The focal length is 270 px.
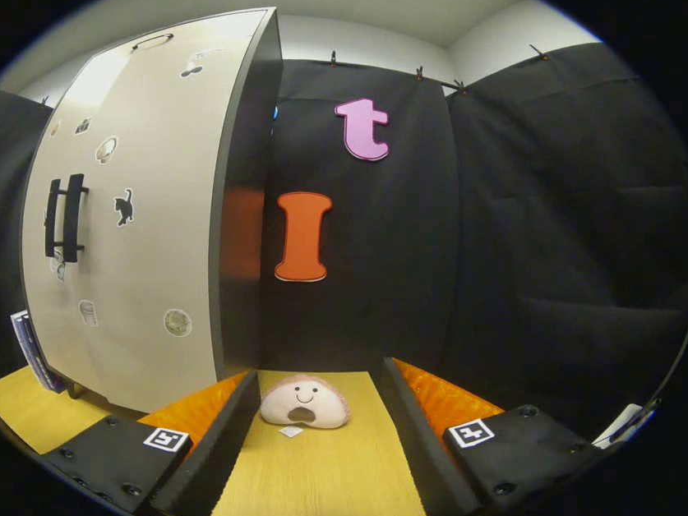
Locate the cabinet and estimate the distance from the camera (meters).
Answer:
(149, 228), 0.291 meters

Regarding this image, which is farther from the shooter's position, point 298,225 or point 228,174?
point 298,225

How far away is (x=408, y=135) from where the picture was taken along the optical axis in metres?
0.929

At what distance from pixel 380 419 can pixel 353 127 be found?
106.1 cm

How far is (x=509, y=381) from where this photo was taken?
69.7 centimetres

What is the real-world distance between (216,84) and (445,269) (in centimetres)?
97.0

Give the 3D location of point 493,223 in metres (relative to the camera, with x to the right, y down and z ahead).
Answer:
(0.556, -0.144, 0.858)

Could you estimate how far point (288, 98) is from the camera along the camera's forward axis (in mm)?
775

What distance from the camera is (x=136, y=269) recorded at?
289 mm

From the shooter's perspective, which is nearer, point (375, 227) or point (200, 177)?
point (200, 177)

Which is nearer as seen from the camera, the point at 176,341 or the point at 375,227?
the point at 176,341

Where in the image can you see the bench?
(323, 481)

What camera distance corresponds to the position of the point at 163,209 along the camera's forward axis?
29.7 cm

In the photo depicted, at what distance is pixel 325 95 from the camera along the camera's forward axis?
81.8 cm

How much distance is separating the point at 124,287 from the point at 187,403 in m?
0.313

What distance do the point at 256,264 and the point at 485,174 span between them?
90.5cm

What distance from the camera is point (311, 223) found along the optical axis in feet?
2.762

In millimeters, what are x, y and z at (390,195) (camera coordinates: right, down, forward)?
(169, -252, 917)

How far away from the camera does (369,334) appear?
929 mm
